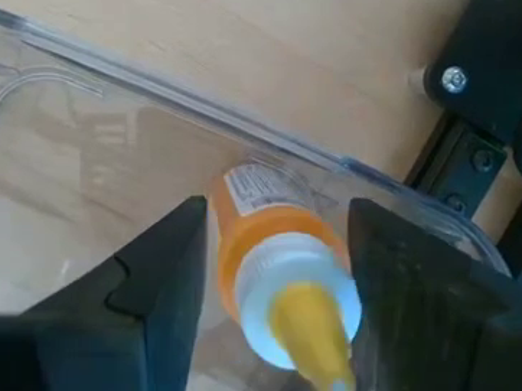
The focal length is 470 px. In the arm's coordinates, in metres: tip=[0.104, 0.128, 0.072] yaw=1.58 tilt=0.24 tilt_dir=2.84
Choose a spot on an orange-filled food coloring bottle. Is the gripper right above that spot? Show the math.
Orange-filled food coloring bottle: at (270, 235)
Where the gripper would land: (277, 201)
Gap right in the picture ≈ -0.003 m
Gap up in the picture ≈ -0.006 m
Picture right, in the arm's axes = (cos(yaw), sin(yaw)) = (cos(1.58), sin(1.58)) = (-0.009, 1.000)
Picture up, in the arm's axes = (-sin(yaw), cos(yaw)) = (-1.000, -0.009)
Move = gap right × picture right + gap up × picture up = -0.003 × (-0.009, 1.000) + (-0.006) × (-1.000, -0.009) = (0.006, -0.003) m
Goal = tip + move = (0.104, 0.128) + (0.006, -0.003) = (0.110, 0.125) m
Length of the move = √(0.006² + (-0.003)²) = 0.007 m
Lined up (within 0.02 m)? 0.007 < 0.02, so yes
